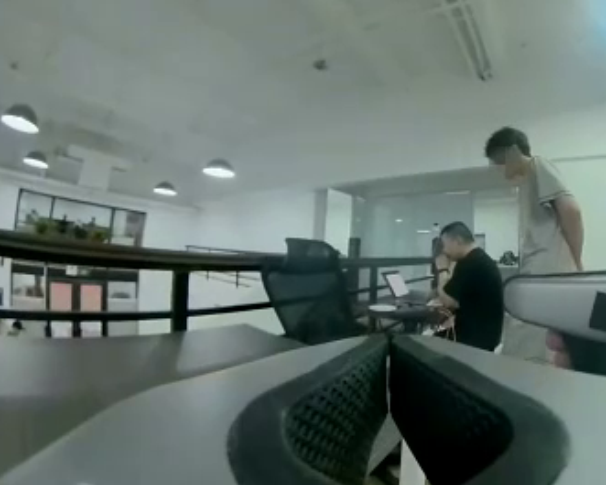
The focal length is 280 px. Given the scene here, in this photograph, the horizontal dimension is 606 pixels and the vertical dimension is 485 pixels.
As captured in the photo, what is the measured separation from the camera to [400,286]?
1835mm

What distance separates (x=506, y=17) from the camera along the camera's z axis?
167.7 cm

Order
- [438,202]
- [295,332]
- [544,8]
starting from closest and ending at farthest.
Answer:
[295,332]
[544,8]
[438,202]

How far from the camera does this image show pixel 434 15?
6.613 ft

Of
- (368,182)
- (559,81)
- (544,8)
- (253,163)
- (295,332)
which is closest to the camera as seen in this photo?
(295,332)

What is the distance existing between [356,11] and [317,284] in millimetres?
2765

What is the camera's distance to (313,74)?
3.390 m

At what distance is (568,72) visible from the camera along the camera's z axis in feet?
6.052

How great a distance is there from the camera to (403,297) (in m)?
1.753

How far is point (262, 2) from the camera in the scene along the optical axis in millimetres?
2295

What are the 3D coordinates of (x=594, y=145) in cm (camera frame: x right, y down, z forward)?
(302.7, -95.9, 175.0)

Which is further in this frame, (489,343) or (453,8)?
(453,8)

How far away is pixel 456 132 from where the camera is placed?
2.844m

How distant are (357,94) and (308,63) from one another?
98.4 cm

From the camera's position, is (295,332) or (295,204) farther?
(295,204)

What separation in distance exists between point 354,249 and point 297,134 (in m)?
2.209

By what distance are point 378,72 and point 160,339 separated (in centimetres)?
351.5

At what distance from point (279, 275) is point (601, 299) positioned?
3.923ft

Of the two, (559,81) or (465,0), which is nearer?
(465,0)

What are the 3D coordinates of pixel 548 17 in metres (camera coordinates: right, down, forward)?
(2.280, -2.220, 1.436)

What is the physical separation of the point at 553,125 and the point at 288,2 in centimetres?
323.8

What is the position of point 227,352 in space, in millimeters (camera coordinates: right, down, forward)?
(-219, 311, 802)

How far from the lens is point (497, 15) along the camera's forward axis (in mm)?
1702
